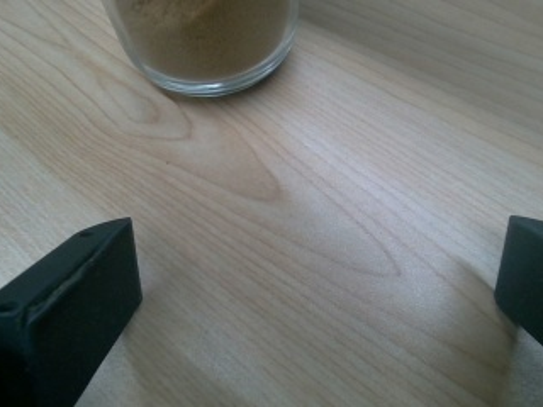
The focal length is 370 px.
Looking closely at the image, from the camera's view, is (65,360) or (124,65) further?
(124,65)

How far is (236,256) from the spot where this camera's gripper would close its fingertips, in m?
0.029

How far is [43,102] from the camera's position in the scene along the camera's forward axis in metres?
0.156

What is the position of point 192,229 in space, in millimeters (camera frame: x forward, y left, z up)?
(129, 27, -9)

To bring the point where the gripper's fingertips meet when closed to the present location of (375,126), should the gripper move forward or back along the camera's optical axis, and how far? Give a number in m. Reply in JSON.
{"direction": "forward", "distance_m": 0.037}

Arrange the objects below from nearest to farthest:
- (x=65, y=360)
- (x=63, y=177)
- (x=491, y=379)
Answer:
(x=65, y=360)
(x=491, y=379)
(x=63, y=177)

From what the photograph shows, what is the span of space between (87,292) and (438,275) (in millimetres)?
103

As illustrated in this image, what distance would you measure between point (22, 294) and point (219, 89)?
4.26 inches

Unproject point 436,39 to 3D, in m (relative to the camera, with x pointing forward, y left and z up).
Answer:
(0.172, -0.079, 0.078)

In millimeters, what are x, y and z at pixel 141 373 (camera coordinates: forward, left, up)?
(90, 31, -41)

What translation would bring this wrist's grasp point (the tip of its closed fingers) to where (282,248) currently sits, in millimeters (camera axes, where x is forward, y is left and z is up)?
(13, 8, -9)

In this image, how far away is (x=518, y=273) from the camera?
0.083m

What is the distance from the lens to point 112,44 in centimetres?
17.2

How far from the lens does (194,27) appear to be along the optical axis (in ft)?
0.403

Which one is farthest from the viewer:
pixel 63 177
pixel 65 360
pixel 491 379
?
pixel 63 177

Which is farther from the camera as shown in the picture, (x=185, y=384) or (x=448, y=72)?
(x=448, y=72)

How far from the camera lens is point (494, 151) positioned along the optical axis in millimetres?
143

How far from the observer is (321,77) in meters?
0.162

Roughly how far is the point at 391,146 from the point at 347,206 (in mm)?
33

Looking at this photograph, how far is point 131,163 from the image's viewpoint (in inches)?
5.57

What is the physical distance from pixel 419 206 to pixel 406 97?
0.052m

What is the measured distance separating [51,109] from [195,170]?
7.0 centimetres

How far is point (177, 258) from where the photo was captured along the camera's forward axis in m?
0.114

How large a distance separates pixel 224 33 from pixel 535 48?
14.8 cm

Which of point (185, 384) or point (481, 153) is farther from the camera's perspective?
point (481, 153)

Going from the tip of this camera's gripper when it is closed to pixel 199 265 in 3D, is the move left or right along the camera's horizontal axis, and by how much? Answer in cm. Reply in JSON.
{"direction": "left", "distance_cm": 3.6}

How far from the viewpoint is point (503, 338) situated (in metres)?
0.102
